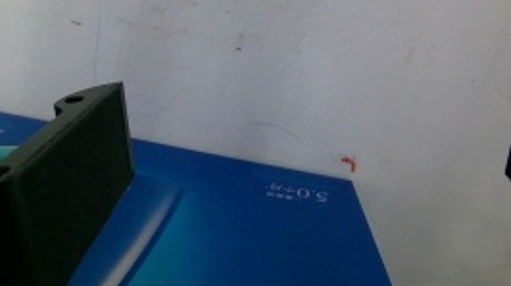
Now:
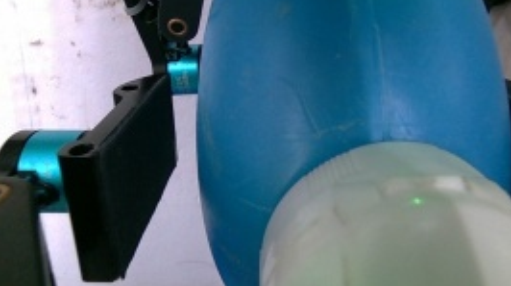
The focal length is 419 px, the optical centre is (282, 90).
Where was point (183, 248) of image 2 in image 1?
[265, 105]
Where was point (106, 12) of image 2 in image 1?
out of view
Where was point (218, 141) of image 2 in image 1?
moved
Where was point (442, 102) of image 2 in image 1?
out of view
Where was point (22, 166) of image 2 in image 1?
moved
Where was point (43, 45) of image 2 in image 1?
out of view
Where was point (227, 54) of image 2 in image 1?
moved
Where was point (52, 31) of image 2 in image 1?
out of view
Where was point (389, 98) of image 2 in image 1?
out of view
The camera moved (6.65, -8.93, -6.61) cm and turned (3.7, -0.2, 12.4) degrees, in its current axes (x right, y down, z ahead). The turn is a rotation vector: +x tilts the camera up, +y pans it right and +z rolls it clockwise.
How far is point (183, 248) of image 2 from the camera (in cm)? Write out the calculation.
Match in image 1: (265, 105)
Lens distortion: small
Corrected for the turn = (265, 105) rotated by (-3.7, 0.2, -12.4) degrees = (273, 135)
Parallax in y = 135 - 248 = -113 px
Pixels from centre = 135 - 90 = 45 px
Depth = (focal length * move down - pixels from centre * move ahead) / parallax = (419 * (-8.93) - 45 * (-6.61)) / (-113) = (-3741.67 - (-297.45)) / (-113) = -3444.22 / (-113) = 30.5 cm
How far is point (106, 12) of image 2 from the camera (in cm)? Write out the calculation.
Match in image 1: out of view, so can't triangulate
Estimated depth: about 27.1 cm
